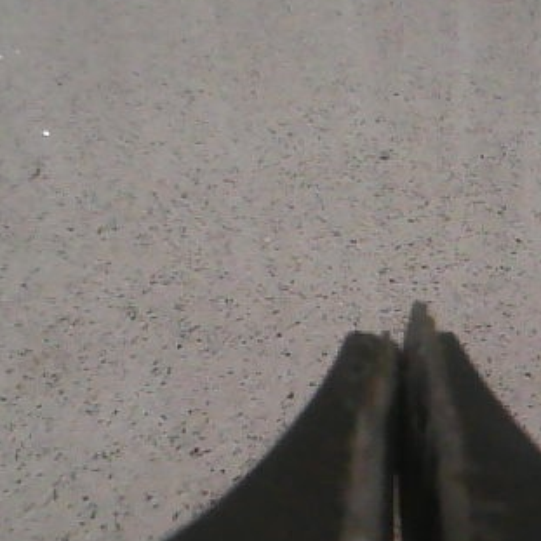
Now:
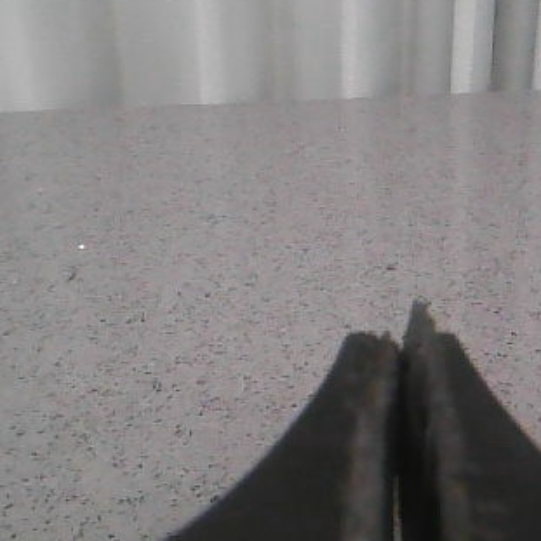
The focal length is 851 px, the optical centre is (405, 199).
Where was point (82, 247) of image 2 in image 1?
[47, 134]
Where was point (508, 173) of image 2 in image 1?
[517, 26]
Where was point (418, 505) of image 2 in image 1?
on the gripper
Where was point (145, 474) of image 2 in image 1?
[120, 421]
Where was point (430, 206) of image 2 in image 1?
[429, 72]
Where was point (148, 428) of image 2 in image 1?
[123, 366]
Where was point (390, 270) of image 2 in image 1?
[384, 160]
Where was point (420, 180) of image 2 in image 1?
[418, 37]
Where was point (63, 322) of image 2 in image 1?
[29, 231]
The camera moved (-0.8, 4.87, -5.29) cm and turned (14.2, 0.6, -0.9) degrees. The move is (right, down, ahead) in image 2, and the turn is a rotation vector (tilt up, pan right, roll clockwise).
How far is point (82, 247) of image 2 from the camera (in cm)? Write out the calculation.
In image 1: (47, 134)
Lens distortion: small
Corrected for the turn = (47, 134) rotated by (-14.2, -0.6, 0.9) degrees = (32, 341)
Shift in y = 341 − 247 = 94 px
Pixels from centre = 341 − 199 = 142 px
Depth = (focal length × move down − pixels from centre × move ahead) / shift = (851 × 4.87 − 142 × (-5.29)) / 94 = (4144.37 − (-751.18)) / 94 = 4895.55 / 94 = 52.1 cm
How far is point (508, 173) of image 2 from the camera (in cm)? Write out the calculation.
In image 1: (517, 26)
Lens distortion: small
Corrected for the turn = (517, 26) rotated by (-14.2, -0.6, 0.9) degrees = (507, 241)
Shift in y = 241 − 173 = 68 px
Pixels from centre = 241 − 199 = 42 px
Depth = (focal length × move down − pixels from centre × move ahead) / shift = (851 × 4.87 − 42 × (-5.29)) / 68 = (4144.37 − (-222.18)) / 68 = 4366.55 / 68 = 64.2 cm
